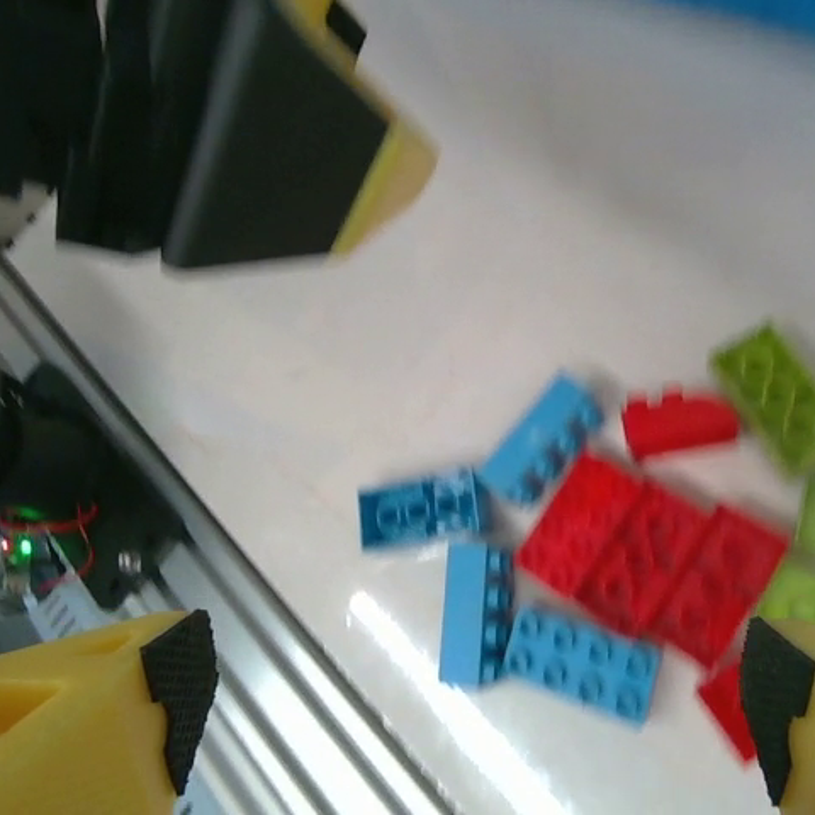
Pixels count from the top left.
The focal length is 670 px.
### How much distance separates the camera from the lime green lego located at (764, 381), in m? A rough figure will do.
about 0.29 m

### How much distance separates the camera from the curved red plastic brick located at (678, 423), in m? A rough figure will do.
about 0.29 m

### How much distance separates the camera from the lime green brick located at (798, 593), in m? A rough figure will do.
about 0.27 m

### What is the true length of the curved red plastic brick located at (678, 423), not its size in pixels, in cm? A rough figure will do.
about 5 cm

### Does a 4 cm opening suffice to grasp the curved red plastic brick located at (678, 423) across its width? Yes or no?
yes

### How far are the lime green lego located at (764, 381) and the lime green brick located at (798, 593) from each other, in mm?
about 90 mm

